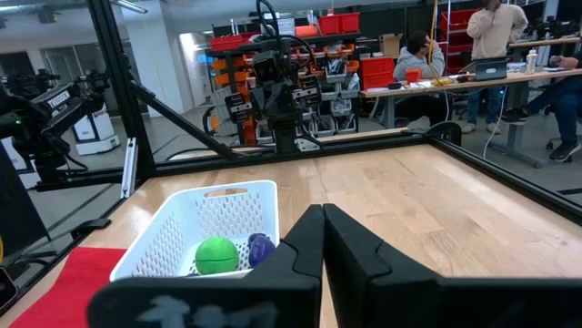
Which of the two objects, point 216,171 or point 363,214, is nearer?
point 363,214

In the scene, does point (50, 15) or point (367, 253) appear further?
point (50, 15)

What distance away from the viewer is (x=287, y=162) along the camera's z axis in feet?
2.284

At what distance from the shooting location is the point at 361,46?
200.8cm

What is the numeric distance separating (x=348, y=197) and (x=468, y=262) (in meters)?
0.212

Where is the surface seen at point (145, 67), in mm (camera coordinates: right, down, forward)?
(-2078, -1360, 4159)

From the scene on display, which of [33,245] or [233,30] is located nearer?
[33,245]

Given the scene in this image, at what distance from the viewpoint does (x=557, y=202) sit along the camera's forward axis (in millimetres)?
404

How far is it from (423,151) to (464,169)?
0.409 feet

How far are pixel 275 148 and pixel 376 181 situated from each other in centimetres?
28.9

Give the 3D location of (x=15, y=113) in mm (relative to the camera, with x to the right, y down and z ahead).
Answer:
(-573, -105, 606)

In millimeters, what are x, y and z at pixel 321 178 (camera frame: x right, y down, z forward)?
(57, 27, 596)

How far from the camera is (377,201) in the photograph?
48.1cm

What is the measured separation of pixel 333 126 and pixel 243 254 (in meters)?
1.713

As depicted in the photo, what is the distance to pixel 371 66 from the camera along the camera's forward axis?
202.3 cm

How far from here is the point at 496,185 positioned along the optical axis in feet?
1.586

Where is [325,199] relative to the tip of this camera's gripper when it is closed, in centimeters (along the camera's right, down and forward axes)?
(4.4, 4.2, 39.8)

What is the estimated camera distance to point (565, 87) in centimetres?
214.3

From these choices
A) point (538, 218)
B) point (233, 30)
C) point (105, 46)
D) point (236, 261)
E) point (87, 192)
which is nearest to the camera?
point (236, 261)

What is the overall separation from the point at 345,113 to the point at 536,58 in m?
1.666

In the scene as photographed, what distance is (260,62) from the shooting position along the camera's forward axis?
0.555 metres

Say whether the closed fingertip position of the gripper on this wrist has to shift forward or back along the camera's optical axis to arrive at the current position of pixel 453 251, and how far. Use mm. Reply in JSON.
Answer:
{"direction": "forward", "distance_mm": 243}

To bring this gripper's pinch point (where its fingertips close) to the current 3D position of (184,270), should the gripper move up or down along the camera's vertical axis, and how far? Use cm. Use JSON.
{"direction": "down", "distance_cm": 11.3}

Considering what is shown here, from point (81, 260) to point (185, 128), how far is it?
0.370 m

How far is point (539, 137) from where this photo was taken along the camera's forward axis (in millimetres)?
2687

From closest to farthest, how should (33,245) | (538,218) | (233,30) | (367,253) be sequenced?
(367,253)
(538,218)
(33,245)
(233,30)

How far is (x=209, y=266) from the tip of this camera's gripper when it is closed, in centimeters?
25.2
